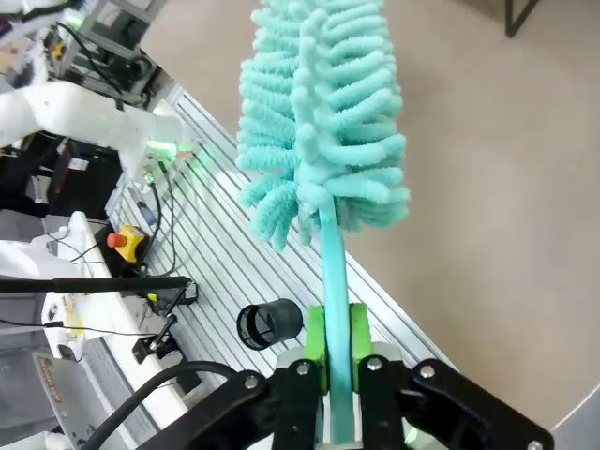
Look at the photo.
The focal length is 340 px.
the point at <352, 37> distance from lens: 141 mm.
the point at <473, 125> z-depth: 362 mm.
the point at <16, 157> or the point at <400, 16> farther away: The point at <16, 157>.
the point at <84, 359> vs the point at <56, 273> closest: The point at <56, 273>.
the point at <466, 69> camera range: 365 mm.
